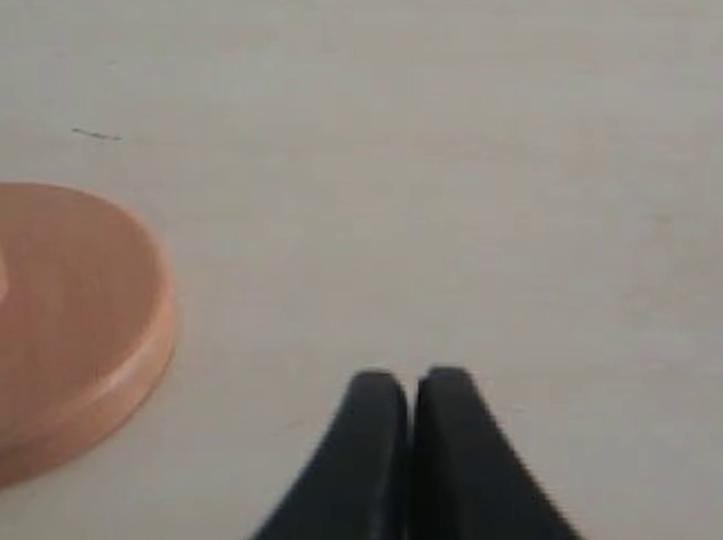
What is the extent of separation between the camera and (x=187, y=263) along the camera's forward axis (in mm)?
407

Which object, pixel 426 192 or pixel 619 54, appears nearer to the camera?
pixel 426 192

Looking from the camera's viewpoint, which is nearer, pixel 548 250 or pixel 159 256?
pixel 159 256

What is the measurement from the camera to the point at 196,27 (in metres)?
0.55

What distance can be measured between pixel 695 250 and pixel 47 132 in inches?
10.72

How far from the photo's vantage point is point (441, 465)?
9.7 cm

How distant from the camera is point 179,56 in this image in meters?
0.52

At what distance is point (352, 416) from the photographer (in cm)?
10.6

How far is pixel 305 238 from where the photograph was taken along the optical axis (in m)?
0.42

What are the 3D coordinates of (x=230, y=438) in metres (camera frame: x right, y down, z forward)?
(-0.040, 0.051, 0.344)

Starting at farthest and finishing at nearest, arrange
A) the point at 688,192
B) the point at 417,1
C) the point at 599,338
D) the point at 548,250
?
the point at 417,1 → the point at 688,192 → the point at 548,250 → the point at 599,338

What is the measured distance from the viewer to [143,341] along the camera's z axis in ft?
1.16

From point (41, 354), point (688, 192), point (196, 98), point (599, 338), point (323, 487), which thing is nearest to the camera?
point (323, 487)

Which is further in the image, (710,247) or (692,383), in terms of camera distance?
(710,247)

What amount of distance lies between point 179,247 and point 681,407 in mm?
188

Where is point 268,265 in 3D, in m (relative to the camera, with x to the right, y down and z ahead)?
(-0.034, -0.002, 0.406)

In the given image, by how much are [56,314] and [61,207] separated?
5.6cm

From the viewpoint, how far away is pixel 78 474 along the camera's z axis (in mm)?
335

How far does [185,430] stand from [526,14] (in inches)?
12.36

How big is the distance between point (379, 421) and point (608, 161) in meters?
0.37

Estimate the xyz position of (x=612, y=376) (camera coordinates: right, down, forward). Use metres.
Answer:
(0.083, 0.035, 0.363)

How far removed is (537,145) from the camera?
18.38 inches

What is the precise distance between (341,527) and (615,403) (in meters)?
0.28
